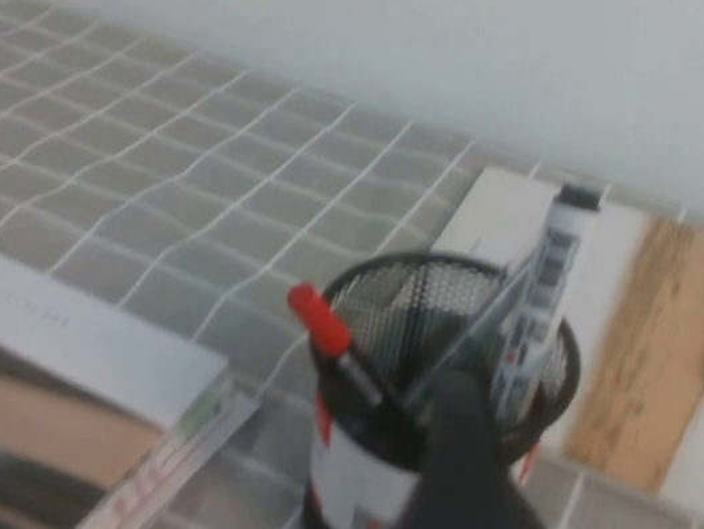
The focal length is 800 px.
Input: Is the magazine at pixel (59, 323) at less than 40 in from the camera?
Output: yes
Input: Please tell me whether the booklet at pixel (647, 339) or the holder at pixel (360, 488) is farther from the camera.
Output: the booklet
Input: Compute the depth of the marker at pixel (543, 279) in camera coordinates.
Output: 10.9 in
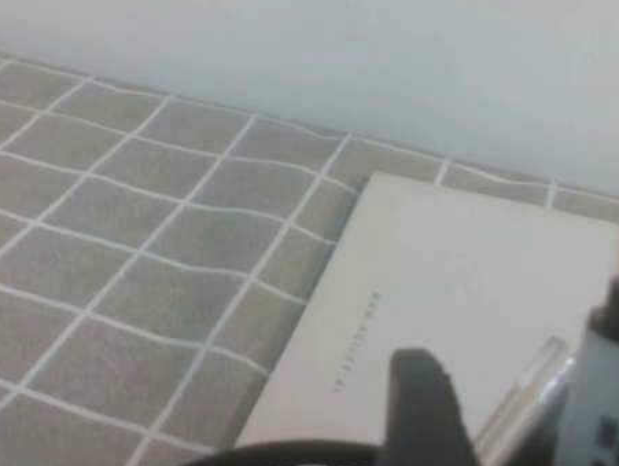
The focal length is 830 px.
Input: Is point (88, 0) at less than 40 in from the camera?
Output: yes
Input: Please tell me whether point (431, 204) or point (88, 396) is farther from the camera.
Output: point (431, 204)
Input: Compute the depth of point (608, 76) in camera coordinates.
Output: 14.3 in
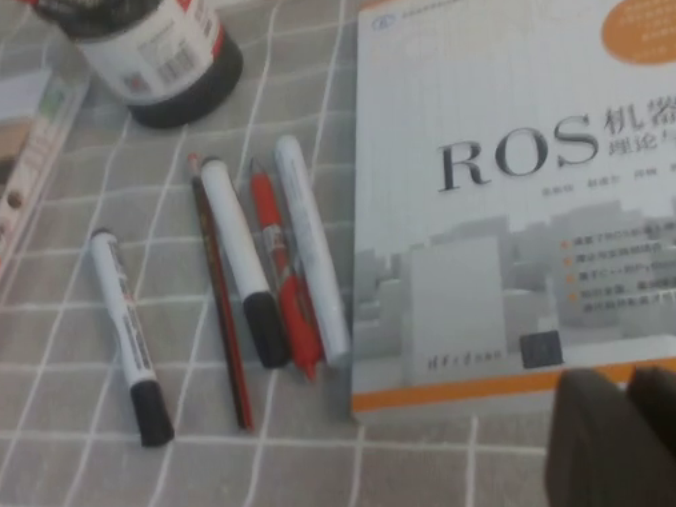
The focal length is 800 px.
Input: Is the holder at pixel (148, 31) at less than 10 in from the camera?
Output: no
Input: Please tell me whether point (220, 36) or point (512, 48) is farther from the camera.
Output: point (220, 36)
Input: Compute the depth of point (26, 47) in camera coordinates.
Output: 24.6 in
